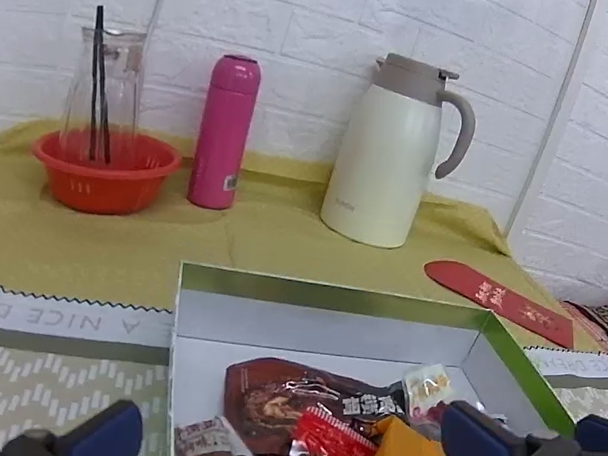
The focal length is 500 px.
(1) To centre the red basket at [87, 187] in view, should the wrist camera pan right or left?
Solution: left
(2) Would the red basket at [87, 187] be on the left or right hand side of a person looking over the camera's shoulder?
Solution: left
